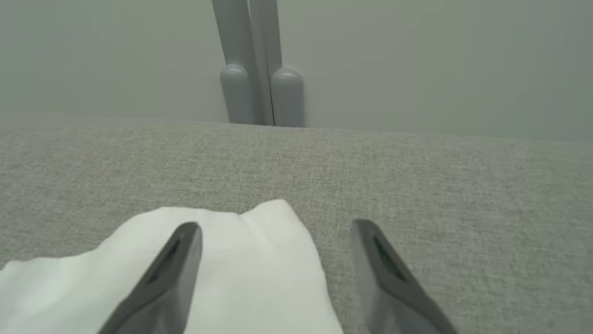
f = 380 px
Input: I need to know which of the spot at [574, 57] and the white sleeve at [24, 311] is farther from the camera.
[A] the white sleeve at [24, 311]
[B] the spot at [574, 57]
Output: B
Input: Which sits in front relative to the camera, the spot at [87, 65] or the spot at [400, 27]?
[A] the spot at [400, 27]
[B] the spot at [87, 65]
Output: A
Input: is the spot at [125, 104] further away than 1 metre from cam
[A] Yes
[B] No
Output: B
